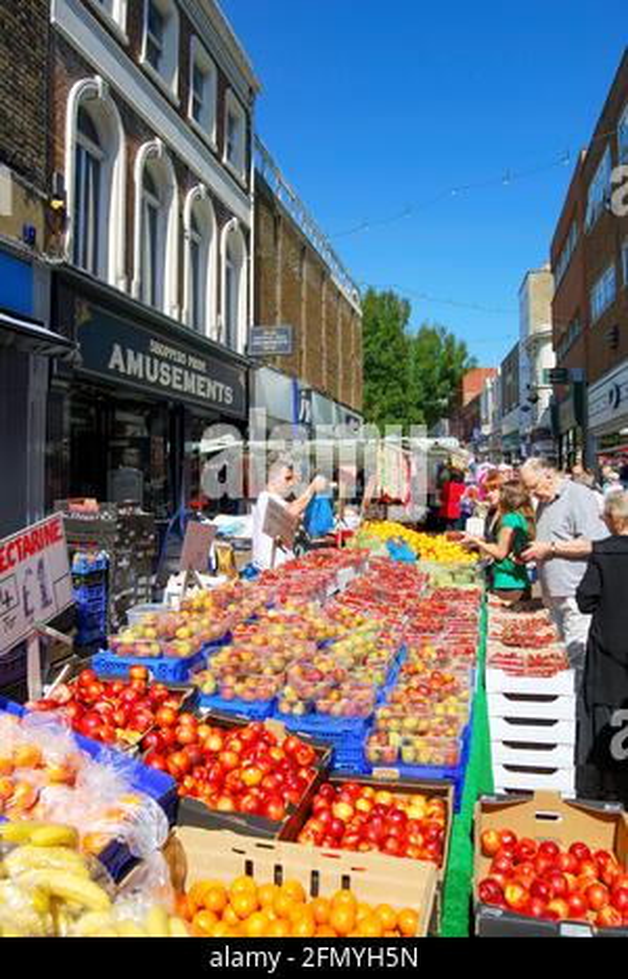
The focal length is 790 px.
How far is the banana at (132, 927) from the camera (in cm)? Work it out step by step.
Opposite edges: (116, 927), (144, 929)
Actual size ≈ 6.9 cm
Size in the image = sqrt((144 - 116)^2 + (929 - 927)^2) = 28 px
Depth = focal length * actual size / size in the image = 790 * 6.9 / 28 = 194.7 cm
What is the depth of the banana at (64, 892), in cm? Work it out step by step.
Opposite edges: (24, 873), (108, 908)
Actual size ≈ 23.0 cm
Size in the image = sqrt((108 - 24)^2 + (908 - 873)^2) = 91 px
Depth = focal length * actual size / size in the image = 790 * 23.0 / 91 = 199.7 cm
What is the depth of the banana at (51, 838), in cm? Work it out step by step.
Opposite edges: (31, 835), (78, 837)
Actual size ≈ 13.9 cm
Size in the image = sqrt((78 - 31)^2 + (837 - 835)^2) = 47 px
Depth = focal length * actual size / size in the image = 790 * 13.9 / 47 = 233.6 cm
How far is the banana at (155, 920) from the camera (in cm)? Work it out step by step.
Opposite edges: (156, 904), (156, 937)
Actual size ≈ 8.2 cm
Size in the image = 937 - 904 = 33 px
Depth = focal length * actual size / size in the image = 790 * 8.2 / 33 = 196.3 cm
